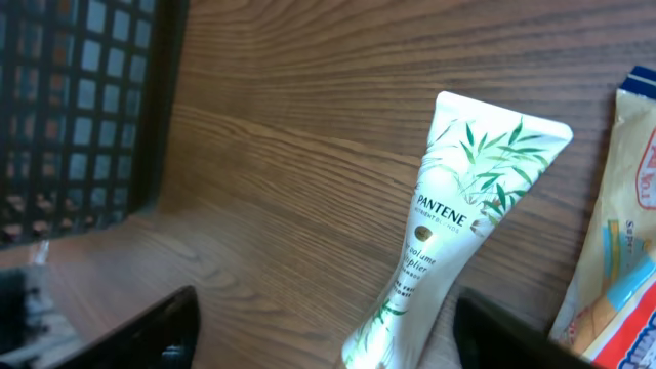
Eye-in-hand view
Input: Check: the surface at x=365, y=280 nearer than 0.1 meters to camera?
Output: No.
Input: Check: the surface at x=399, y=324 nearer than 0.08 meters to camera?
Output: No.
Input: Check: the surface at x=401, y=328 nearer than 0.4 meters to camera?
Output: Yes.
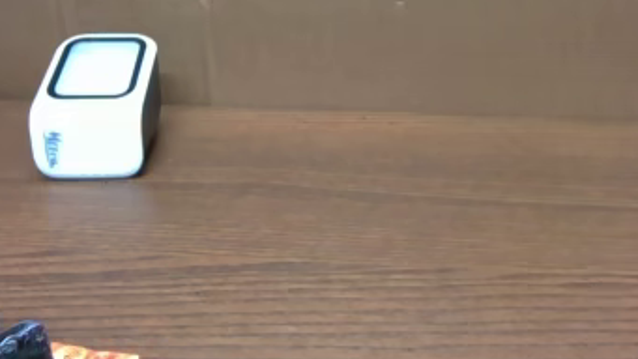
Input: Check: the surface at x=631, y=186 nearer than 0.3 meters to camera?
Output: No.
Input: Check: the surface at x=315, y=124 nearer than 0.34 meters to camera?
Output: No.
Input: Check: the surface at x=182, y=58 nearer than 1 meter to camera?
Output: Yes.
